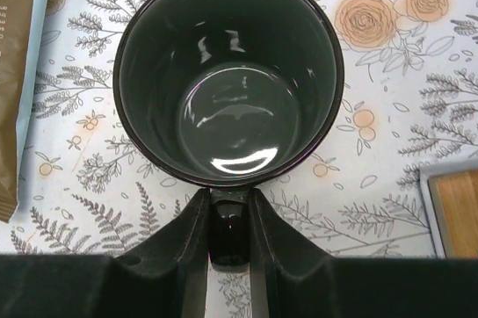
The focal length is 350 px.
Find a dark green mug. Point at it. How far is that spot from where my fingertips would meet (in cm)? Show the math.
Where the fingertips would meet: pixel (229, 197), depth ~ 14.9 cm
Dark green mug: pixel (229, 66), depth ~ 18.5 cm
Ahead = object depth - fingertip depth = 18.5 - 14.9 = 3.6 cm
Right of the fingertips ~ 0.0 cm
Down from the fingertips ~ -6.6 cm
Distance = sqrt(ahead**2 + right**2 + down**2) = sqrt(3.6**2 + 0.0**2 + (-6.6)**2) = 7.5 cm
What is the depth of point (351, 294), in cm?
3.2
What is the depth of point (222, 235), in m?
0.13
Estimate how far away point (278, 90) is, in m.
0.18
